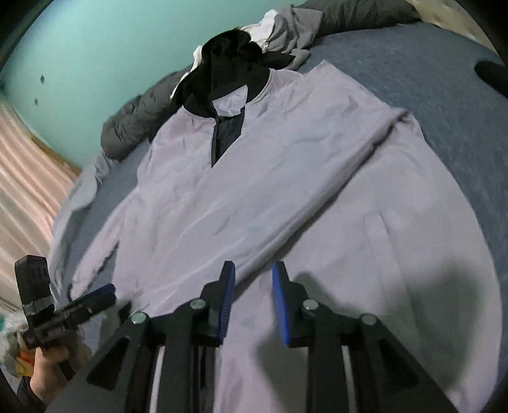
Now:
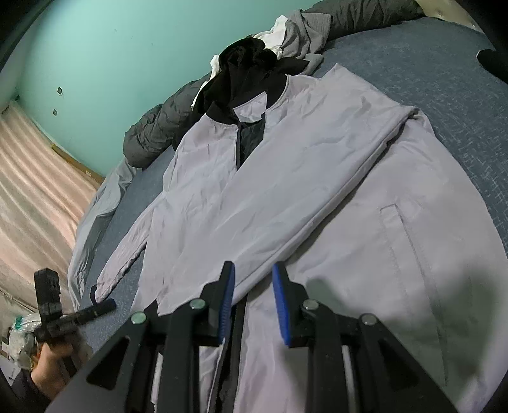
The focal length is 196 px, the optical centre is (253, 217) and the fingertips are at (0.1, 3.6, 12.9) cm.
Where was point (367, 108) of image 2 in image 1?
[354, 107]
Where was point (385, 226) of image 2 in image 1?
[369, 235]
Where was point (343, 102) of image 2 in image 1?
[329, 99]
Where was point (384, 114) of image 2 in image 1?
[372, 115]
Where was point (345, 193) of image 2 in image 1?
[326, 197]
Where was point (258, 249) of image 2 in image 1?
[235, 254]
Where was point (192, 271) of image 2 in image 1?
[165, 273]
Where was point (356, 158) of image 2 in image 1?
[340, 159]
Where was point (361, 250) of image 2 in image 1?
[342, 261]
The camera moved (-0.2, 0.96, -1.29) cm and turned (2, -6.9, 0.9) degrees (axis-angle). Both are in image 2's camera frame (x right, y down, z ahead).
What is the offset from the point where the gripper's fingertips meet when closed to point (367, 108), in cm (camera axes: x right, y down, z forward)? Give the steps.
Match in image 1: (354, 107)
Lens distortion: too large to triangulate
Estimated depth ~ 18.9 cm
Right of the camera ~ 14.4 cm
Down from the camera ~ -13.9 cm
From the fingertips = (right, down, depth) - fingertips = (14.4, -13.9, 18.9) - (0.1, 3.6, 12.9) = (14.3, -17.5, 6.0) cm
Is that point where the fingertips would close? no
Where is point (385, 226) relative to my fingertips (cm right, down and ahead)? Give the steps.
Match in image 1: (369, 235)
Lens distortion: too large to triangulate
Estimated depth ~ 13.2 cm
Right of the camera ~ 10.7 cm
Down from the camera ~ 0.7 cm
From the fingertips = (right, down, depth) - fingertips = (10.7, 0.7, 13.2) - (0.1, 3.6, 12.9) = (10.6, -2.9, 0.3) cm
Is that point where the fingertips would close? no
